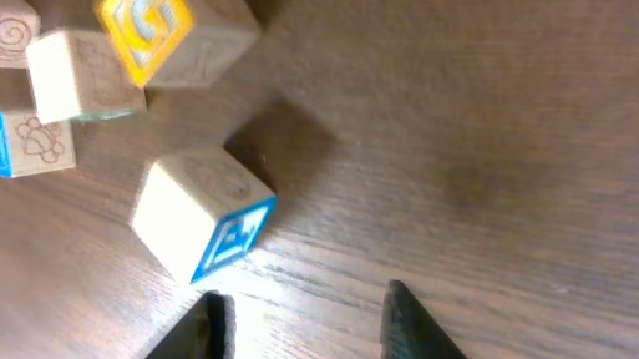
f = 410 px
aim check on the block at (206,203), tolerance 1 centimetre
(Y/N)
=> N
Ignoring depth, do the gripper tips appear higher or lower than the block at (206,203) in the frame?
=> lower
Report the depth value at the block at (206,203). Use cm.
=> 11.9 centimetres
